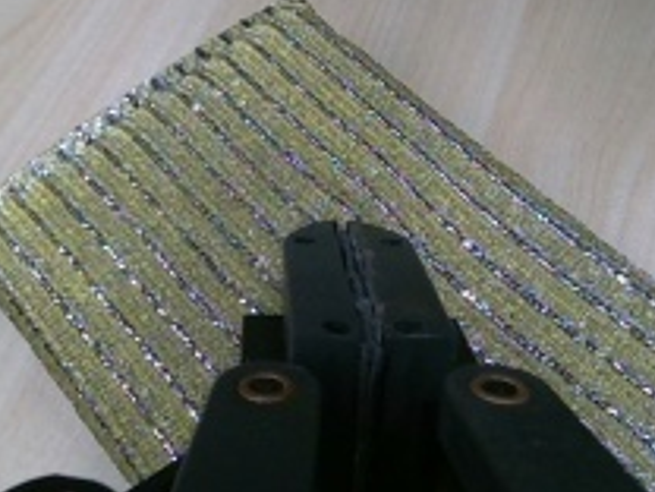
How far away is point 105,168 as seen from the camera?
16.2 cm

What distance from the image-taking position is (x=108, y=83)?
0.601ft

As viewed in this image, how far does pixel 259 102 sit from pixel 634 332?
3.84 inches

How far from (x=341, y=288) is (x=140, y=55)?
123 millimetres

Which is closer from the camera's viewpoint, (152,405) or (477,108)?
(152,405)

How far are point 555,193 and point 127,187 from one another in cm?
10.0

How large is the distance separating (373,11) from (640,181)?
0.264 feet

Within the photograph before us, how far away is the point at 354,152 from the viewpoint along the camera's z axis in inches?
6.27

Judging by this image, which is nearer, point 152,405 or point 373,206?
point 152,405

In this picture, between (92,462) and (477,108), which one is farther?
(477,108)

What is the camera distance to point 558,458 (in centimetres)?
6.3

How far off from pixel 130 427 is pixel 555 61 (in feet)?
0.436

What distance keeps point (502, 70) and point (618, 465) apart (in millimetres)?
130

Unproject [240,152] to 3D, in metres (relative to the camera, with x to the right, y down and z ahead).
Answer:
(-0.021, -0.022, 0.161)

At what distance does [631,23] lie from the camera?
0.178 metres

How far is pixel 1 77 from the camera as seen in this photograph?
0.612 ft

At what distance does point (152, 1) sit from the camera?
0.193m

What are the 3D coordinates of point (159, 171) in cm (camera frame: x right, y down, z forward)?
(-4.0, -1.8, 16.1)

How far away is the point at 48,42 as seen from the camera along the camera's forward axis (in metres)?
0.190

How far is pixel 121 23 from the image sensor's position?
7.52 inches

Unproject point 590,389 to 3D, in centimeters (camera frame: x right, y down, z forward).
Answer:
(4.4, 2.4, 11.8)

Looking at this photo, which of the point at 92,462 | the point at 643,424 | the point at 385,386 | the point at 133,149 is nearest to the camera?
the point at 385,386

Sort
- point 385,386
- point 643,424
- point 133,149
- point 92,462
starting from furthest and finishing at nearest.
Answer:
point 133,149 > point 92,462 > point 643,424 > point 385,386
